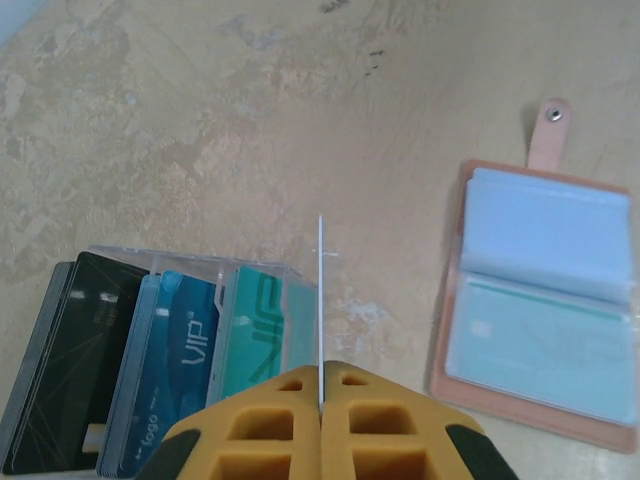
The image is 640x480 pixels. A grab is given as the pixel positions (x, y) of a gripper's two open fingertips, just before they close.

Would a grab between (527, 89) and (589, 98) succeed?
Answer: No

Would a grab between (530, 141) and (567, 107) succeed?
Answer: No

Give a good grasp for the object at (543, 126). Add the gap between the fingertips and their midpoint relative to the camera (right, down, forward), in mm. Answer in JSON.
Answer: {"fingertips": [[517, 119], [581, 128]], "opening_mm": 44, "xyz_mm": [169, -82, 279]}

